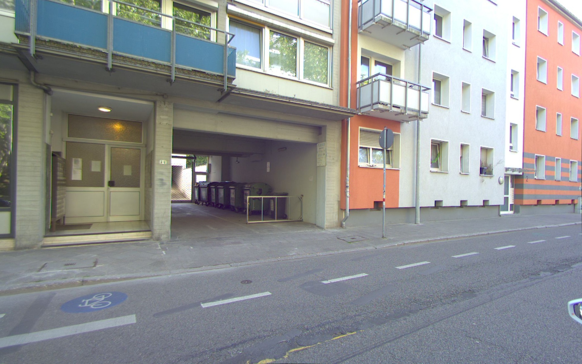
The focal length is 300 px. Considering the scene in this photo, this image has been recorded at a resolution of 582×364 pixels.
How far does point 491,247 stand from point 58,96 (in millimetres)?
11400

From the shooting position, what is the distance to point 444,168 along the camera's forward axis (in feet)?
43.4

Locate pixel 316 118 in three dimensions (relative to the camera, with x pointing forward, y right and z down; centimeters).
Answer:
(990, 79, -208)

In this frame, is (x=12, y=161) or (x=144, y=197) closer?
(x=12, y=161)

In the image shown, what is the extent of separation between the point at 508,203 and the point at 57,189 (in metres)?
21.0

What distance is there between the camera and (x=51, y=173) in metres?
7.07

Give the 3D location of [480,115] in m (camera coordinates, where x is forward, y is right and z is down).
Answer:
(14.61, 9.19, -3.23)

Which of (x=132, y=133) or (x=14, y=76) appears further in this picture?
(x=132, y=133)

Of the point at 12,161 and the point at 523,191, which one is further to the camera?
the point at 523,191

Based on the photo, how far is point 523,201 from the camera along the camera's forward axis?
17.0m

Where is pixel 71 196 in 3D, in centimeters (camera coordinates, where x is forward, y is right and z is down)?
(860, -637, 34)

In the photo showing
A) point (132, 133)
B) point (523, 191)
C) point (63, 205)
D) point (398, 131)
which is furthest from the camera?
point (523, 191)

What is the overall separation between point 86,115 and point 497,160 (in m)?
17.9

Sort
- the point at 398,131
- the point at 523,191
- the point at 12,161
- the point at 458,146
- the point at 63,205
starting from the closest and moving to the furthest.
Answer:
the point at 12,161
the point at 63,205
the point at 398,131
the point at 458,146
the point at 523,191

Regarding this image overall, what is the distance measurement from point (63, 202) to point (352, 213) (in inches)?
352

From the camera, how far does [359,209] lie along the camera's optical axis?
1090 cm

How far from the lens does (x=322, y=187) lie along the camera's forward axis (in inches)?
398

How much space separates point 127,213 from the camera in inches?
366

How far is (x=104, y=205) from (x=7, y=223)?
2.87m

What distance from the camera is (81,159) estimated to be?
867 cm

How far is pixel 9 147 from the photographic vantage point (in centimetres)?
612

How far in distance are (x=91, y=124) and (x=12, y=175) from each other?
3160 millimetres

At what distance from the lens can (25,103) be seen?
614cm
